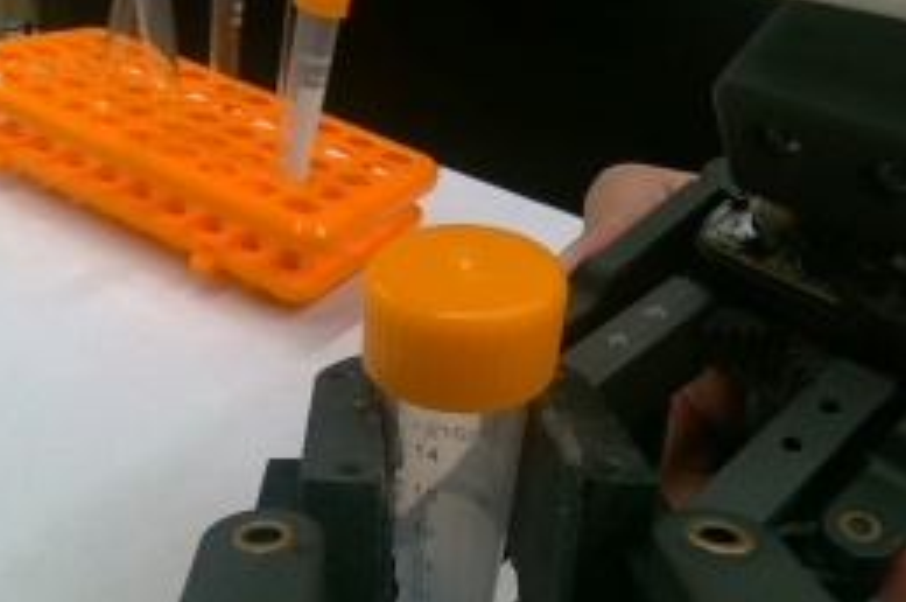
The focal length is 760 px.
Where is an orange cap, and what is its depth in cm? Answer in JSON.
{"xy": [466, 285], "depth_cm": 8.4}
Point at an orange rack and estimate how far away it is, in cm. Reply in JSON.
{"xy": [159, 155], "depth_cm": 33.9}
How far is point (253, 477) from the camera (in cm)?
26.6
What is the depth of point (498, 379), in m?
0.084
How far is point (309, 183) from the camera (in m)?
0.344
